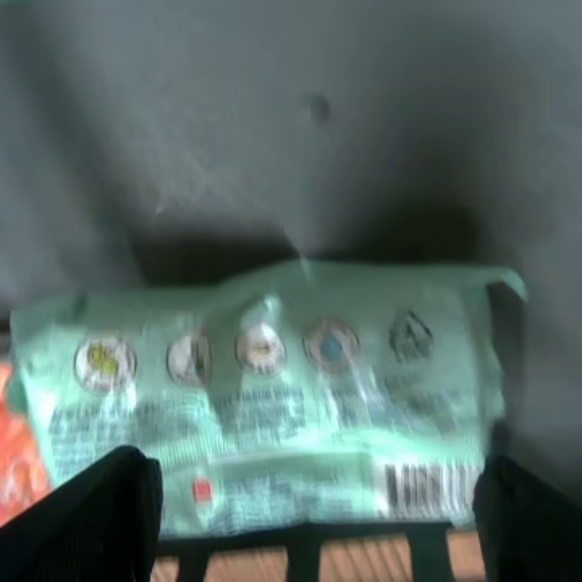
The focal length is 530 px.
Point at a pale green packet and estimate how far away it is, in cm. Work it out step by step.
Pixel: (301, 379)
Endpoints: (29, 411), (500, 385)
Span in pixels = √((500 - 29)² + (411 - 385)²) = 472 px
Real span ≈ 10.8 cm
Depth = focal length · real span / span in pixels = 530 · 10.8 / 472 = 12.1 cm
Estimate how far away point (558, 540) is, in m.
0.066
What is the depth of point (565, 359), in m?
0.137
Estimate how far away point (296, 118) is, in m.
0.121
